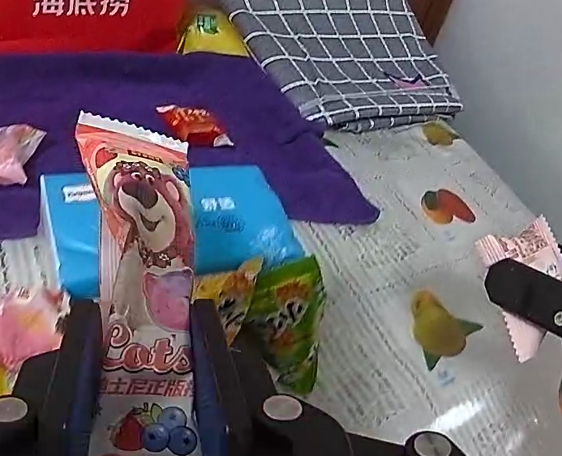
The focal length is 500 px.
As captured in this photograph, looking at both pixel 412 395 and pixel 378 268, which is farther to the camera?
pixel 378 268

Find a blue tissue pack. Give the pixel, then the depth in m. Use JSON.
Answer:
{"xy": [232, 229], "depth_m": 0.302}

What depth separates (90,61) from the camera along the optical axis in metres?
0.447

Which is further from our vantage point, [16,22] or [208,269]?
[16,22]

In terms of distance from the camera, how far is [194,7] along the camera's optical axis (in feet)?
1.872

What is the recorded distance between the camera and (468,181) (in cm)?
57.4

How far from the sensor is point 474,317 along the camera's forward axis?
0.410 meters

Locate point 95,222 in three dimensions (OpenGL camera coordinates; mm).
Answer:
(-104, 3, -269)

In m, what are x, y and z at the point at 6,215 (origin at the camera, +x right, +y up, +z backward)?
(-0.179, 0.006, -0.293)

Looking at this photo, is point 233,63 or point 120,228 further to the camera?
point 233,63

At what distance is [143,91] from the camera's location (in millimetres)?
477

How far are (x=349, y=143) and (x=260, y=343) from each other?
0.305m

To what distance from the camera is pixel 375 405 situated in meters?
0.315

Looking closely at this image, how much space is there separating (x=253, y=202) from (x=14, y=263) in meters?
0.164

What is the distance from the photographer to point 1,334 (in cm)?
21.3

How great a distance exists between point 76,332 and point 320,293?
0.209 m

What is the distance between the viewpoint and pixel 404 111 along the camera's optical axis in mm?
595

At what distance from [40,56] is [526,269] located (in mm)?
442
